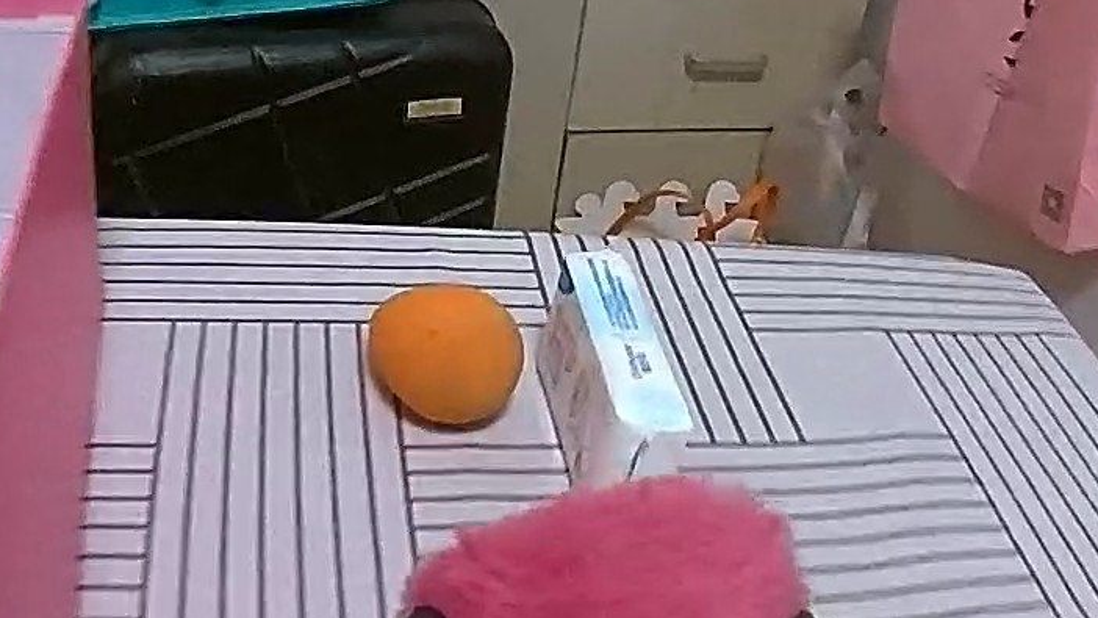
To get to the pink bag at (1026,24), must the orange sponge at (444,349) move right or left in the picture? right
with the orange sponge at (444,349) as reference, is the pink bag at (1026,24) up or down in the image up
To reach the pink bag at (1026,24), which way would the small white carton at (601,355) need to slide across the image, right or left? right
